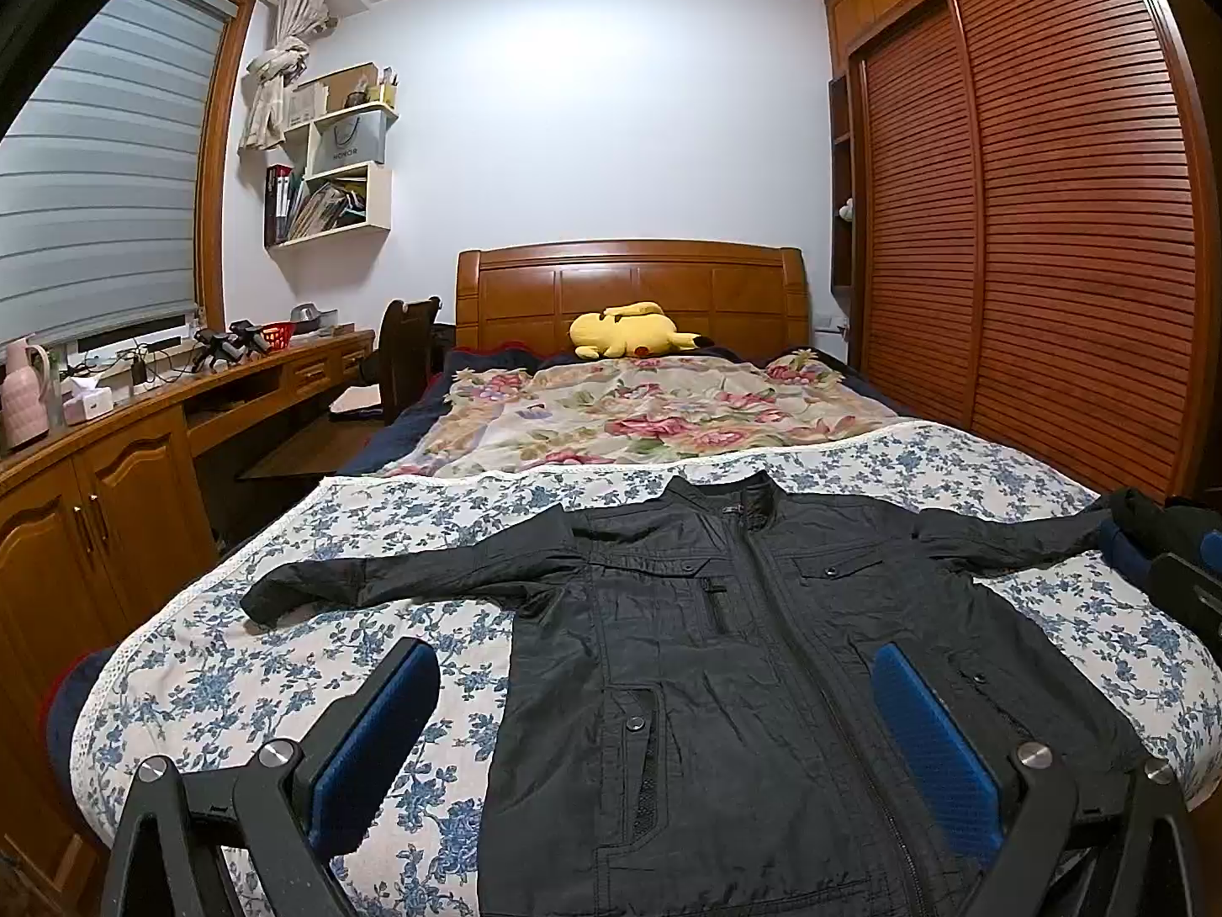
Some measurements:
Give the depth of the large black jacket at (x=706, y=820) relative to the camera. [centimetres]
about 26.9 centimetres

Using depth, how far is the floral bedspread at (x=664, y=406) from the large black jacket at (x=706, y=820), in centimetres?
about 121.2 centimetres

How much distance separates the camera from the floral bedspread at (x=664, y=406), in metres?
about 1.394 metres

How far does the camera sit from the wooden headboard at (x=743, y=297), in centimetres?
about 193.9 centimetres

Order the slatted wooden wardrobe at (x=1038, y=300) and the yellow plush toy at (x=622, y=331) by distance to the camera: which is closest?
the slatted wooden wardrobe

